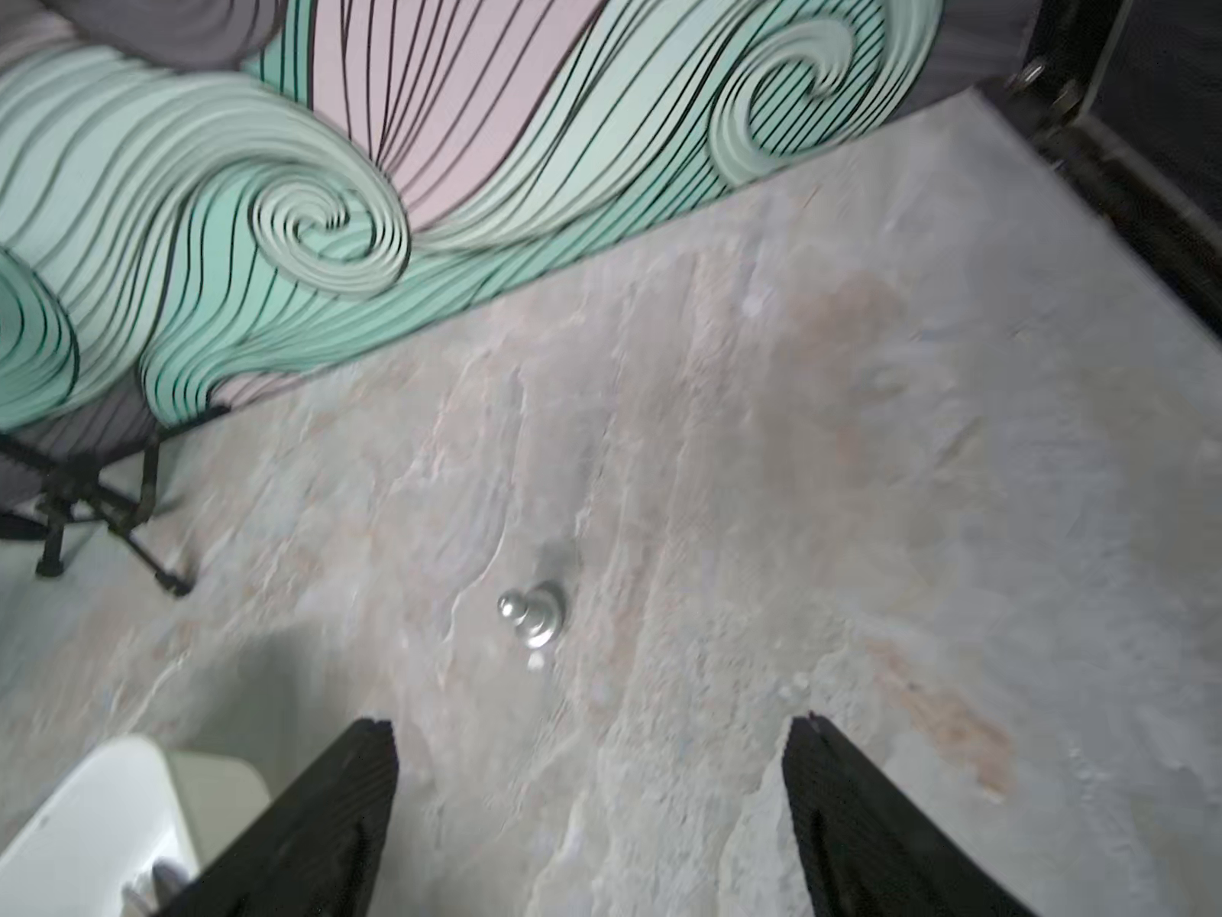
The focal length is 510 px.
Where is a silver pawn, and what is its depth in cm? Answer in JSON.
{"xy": [532, 614], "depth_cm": 25.0}
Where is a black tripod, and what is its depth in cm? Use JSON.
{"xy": [88, 491], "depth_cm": 37.9}
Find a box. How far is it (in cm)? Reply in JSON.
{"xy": [97, 818], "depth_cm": 27.9}
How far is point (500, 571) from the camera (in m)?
0.28
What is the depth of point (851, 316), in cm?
27.5
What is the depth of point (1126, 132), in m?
0.26
